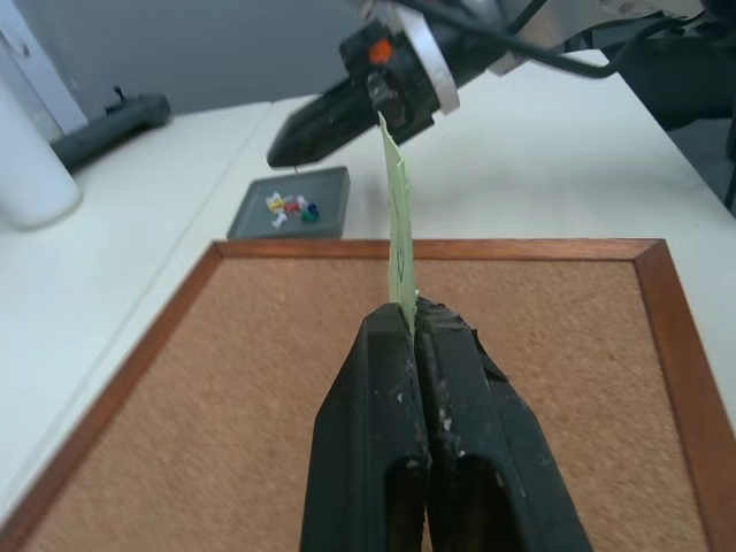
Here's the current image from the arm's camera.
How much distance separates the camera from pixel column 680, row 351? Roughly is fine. 8 inches
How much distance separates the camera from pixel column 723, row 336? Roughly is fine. 8 inches
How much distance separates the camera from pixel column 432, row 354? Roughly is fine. 3 inches
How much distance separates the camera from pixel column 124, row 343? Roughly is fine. 12 inches
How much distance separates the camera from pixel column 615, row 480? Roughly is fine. 6 inches
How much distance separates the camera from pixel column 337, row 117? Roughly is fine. 10 inches
